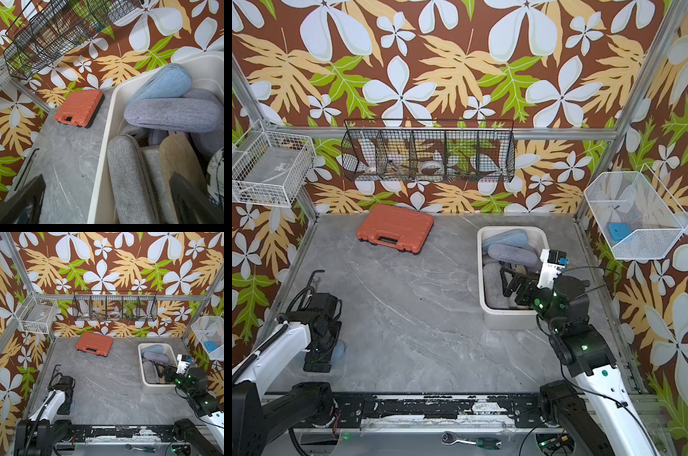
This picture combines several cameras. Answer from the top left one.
- gap fingertips the tub at pixel column 105, row 135: 168mm
